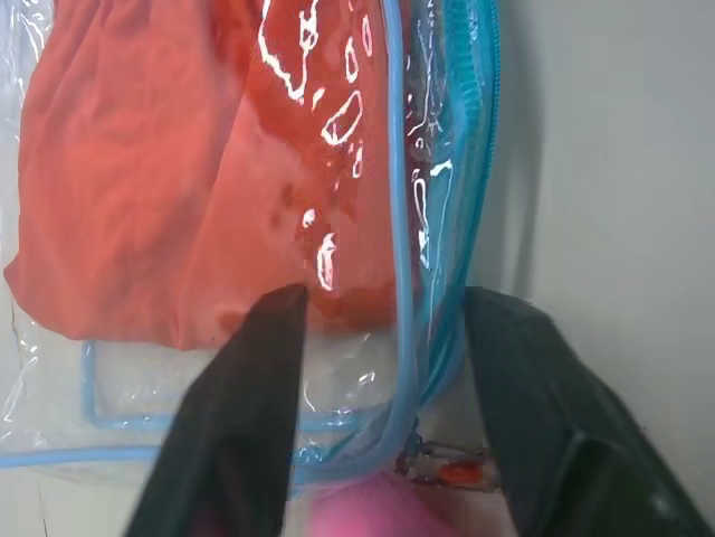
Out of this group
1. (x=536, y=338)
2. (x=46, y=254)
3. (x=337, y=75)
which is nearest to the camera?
(x=536, y=338)

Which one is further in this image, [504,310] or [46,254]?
[46,254]

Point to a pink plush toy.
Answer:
(369, 512)

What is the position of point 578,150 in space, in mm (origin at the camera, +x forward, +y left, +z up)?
(104, -53, 29)

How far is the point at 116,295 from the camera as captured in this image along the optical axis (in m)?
0.154

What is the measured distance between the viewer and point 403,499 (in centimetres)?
11.0

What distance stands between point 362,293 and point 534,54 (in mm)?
73

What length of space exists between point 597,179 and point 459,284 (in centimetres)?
4.0

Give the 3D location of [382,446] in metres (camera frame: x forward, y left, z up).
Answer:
(0.100, -0.006, -0.040)

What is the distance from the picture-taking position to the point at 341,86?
11.2 centimetres

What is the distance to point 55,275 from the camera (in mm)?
160

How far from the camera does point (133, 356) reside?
0.550 ft

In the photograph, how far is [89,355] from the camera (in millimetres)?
173

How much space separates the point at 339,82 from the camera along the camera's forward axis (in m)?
0.113

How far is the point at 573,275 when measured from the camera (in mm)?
103

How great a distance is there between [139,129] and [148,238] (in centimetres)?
4.0

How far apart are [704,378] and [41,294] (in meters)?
0.203

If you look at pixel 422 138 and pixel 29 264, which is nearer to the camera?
pixel 422 138
